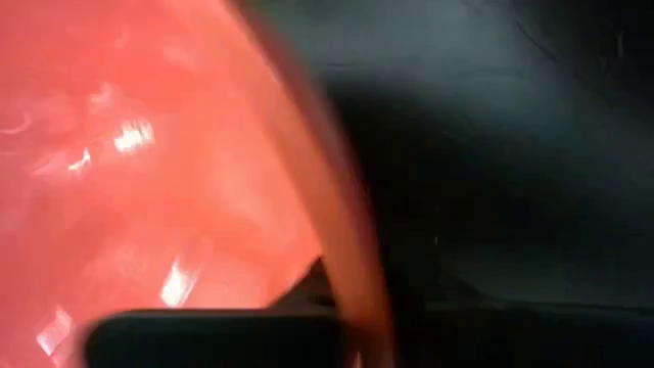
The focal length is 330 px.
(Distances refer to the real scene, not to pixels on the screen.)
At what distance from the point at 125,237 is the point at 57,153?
52mm

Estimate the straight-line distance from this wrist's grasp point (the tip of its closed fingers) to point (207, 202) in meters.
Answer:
0.077

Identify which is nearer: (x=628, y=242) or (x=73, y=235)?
(x=628, y=242)

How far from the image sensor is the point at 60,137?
158 millimetres

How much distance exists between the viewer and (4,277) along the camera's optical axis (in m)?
0.165

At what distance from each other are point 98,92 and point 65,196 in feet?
0.181

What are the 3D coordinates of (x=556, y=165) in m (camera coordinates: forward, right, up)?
(0.127, 0.088, 0.008)

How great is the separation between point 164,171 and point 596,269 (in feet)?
0.600

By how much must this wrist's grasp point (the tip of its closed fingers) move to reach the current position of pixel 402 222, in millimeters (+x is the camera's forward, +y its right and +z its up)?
(53, 26, 1)

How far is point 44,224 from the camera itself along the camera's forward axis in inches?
6.42

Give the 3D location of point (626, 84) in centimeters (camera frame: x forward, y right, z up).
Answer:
(11.4, 10.4, 3.5)

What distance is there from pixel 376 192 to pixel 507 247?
6.2 centimetres

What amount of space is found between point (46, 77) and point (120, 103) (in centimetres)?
3.5

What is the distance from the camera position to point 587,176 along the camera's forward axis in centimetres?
12.2

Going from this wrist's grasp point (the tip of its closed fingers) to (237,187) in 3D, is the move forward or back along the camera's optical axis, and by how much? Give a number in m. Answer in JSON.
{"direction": "forward", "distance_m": 0.037}

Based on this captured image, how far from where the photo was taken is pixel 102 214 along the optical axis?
16.2 centimetres

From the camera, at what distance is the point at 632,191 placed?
11.5cm

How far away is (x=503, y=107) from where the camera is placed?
0.137m

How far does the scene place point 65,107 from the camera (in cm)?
15.4

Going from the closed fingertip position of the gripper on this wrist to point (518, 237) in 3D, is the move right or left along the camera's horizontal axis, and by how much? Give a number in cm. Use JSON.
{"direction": "right", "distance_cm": 6.8}

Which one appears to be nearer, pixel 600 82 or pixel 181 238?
pixel 600 82

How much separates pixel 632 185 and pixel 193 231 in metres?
0.175

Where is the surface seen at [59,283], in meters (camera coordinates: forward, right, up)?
(0.167, -0.136, -0.050)

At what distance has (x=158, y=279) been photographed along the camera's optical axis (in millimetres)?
158
